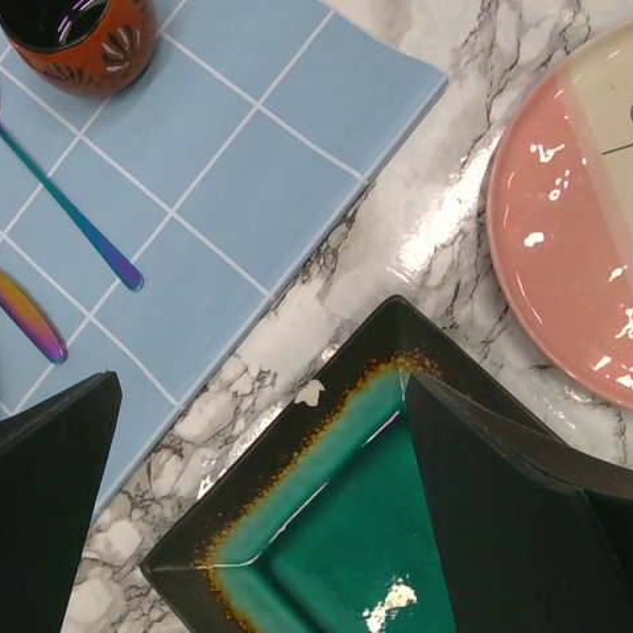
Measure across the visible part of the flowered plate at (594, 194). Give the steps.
Real size ≈ 18.1 cm
Edges: (594, 40), (594, 391)
Size in the image = 391 − 40 = 351 px
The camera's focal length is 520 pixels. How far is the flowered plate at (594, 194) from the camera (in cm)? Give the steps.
Depth = focal length × real size / size in the image = 520 × 18.1 / 351 = 26.8 cm
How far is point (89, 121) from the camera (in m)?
0.326
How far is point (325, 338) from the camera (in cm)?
29.3
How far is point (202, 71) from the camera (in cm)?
31.4
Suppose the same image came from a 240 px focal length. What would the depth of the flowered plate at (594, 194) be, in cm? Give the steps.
Depth = focal length × real size / size in the image = 240 × 18.1 / 351 = 12.4 cm
